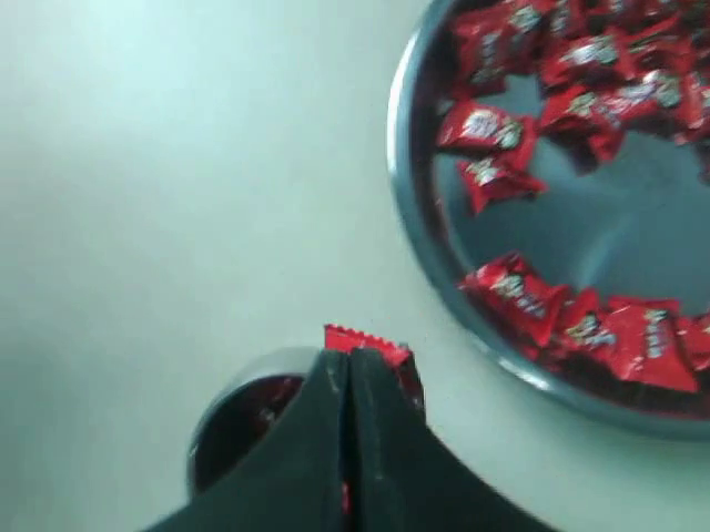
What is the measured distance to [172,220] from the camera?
0.895 feet

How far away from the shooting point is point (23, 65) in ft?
0.93

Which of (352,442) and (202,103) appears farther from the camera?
(202,103)

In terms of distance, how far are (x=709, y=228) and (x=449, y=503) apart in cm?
25.8

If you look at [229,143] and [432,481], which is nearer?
[432,481]

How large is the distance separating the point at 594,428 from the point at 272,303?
163mm

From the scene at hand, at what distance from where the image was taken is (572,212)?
0.27m

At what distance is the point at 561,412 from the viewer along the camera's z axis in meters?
0.26

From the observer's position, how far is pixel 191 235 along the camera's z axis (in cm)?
27.2

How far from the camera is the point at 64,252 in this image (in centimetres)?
27.2

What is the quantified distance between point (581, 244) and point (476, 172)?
0.206ft

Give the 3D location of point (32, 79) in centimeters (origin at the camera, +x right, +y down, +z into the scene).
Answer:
(-16.4, -8.4, 28.3)

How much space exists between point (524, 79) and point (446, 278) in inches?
4.49

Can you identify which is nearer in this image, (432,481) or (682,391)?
(432,481)

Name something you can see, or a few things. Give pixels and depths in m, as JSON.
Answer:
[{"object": "bowl", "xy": [403, 166], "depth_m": 0.230}, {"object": "cup", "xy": [234, 411], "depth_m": 0.185}]

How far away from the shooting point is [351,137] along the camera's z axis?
277 millimetres

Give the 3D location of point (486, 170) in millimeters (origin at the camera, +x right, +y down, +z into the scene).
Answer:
(63, -34, 258)

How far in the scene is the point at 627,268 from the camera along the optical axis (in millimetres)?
263
